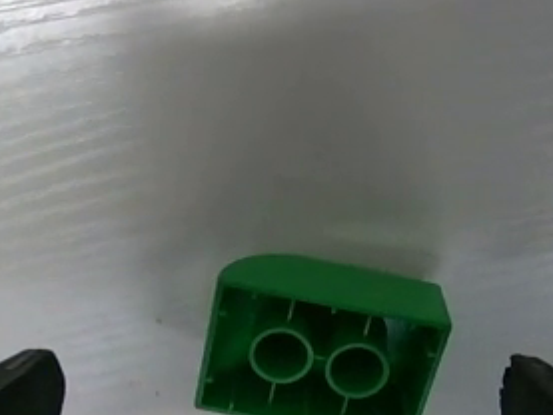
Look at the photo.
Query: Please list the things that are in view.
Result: The photo shows a hollow plastic toy brick, a pale grey surface beneath it, and two dark gripper tips at the left and right edges.
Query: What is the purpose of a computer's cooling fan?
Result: A cooling fan moves air through a computer to carry heat away from its components.
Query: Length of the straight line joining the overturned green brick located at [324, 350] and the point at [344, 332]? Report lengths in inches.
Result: 0.2in.
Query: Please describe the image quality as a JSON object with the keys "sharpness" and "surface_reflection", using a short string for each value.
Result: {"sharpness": "somewhat soft", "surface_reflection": "visible glare near the upper left"}
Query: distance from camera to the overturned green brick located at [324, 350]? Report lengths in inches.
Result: 6.3in.
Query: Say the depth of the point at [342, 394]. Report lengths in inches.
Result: 6.3in.
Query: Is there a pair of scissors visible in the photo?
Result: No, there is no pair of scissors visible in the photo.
